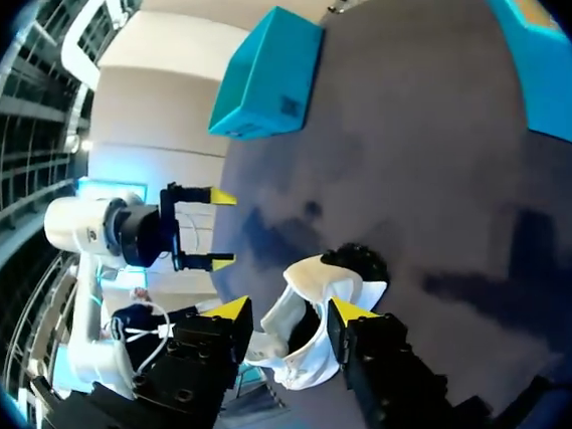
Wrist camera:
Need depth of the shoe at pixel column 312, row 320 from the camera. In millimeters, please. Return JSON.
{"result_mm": 315}
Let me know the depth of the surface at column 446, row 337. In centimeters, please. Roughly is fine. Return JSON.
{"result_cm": 15}
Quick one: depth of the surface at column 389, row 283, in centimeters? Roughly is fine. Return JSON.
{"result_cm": 23}
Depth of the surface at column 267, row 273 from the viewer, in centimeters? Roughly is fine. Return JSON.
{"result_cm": 50}
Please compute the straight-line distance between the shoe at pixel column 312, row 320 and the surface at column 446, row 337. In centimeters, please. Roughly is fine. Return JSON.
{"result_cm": 21}
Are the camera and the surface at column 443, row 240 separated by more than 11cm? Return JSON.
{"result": true}
